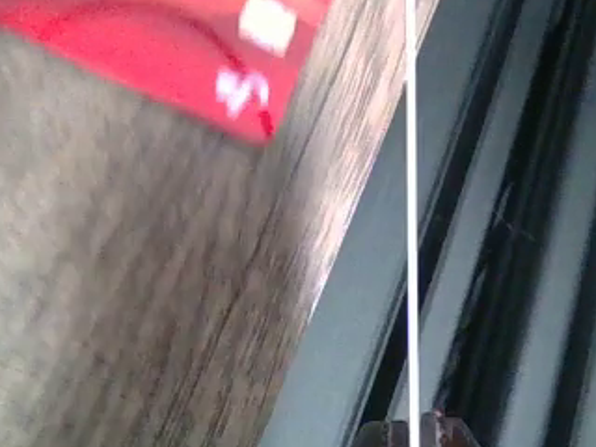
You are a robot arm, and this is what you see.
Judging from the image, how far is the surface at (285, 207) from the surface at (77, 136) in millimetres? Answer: 40
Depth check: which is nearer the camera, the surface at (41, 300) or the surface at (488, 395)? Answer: surface at (41, 300)
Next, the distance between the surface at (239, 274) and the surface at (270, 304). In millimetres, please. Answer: 8
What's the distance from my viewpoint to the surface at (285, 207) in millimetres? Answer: 147
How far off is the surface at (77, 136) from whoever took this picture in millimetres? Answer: 139
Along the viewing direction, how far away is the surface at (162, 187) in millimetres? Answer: 141
